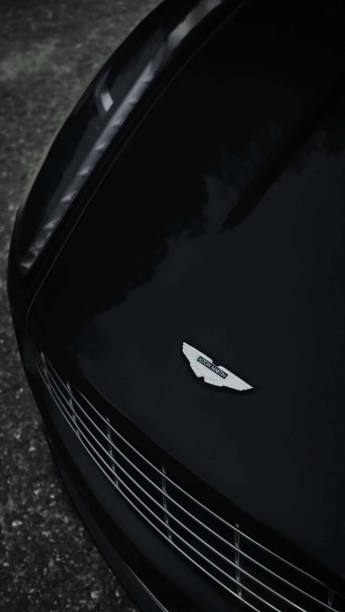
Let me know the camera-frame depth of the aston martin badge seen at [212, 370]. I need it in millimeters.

roughly 1657 mm

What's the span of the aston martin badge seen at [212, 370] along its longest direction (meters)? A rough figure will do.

roughly 0.14 m

